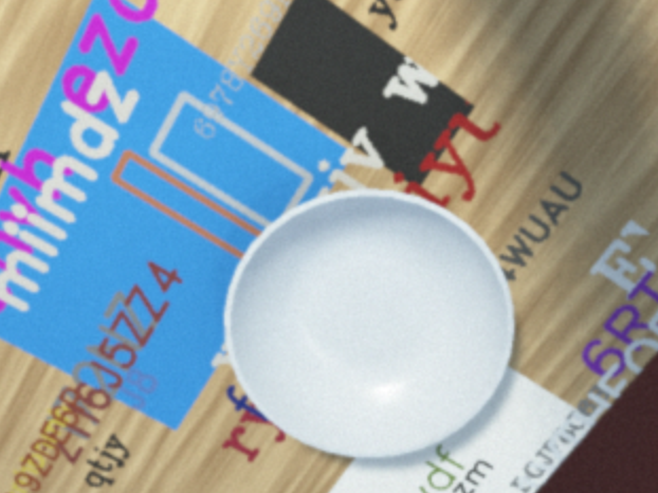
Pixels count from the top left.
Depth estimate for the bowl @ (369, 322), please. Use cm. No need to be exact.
The depth is 39cm.

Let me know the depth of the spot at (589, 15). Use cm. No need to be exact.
That's 34cm.

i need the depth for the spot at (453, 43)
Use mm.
I'd estimate 349mm.

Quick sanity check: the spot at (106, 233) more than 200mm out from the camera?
Yep

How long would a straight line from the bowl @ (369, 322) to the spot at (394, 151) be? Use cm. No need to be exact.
My estimate is 9cm.

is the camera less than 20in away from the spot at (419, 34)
Yep

